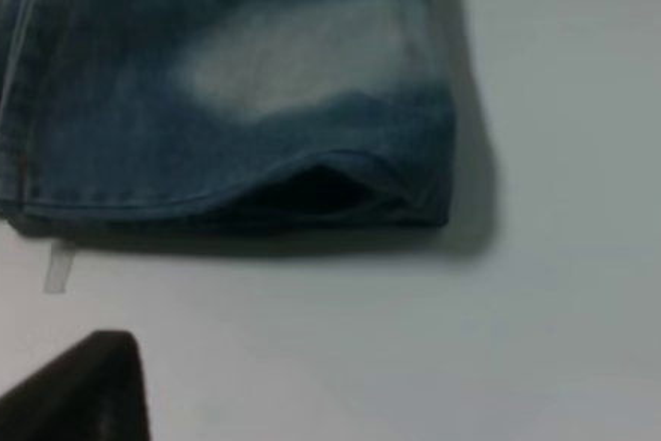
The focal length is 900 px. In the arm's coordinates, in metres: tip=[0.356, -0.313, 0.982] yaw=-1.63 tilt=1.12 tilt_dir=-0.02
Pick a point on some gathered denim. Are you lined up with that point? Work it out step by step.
Gathered denim: pixel (235, 77)
Going straight down, the gripper lands: below the picture
Gap right in the picture ~ -0.147 m
Gap up in the picture ~ 0.312 m
Picture right, in the arm's axes = (cos(yaw), sin(yaw)) = (cos(-1.63), sin(-1.63)) = (-0.059, -0.998)
Picture up, in the arm's axes = (-sin(yaw), cos(yaw)) = (0.998, -0.059)
Move = gap right * picture right + gap up * picture up = -0.147 * (-0.059, -0.998) + 0.312 * (0.998, -0.059) = (0.320, 0.128) m
New position = tip + move = (0.356, -0.313) + (0.320, 0.128) = (0.676, -0.185) m
Distance to move = sqrt(0.320**2 + 0.128**2) = 0.345 m
Lined up (within 0.02 m)? 0.345 >= 0.02, so no
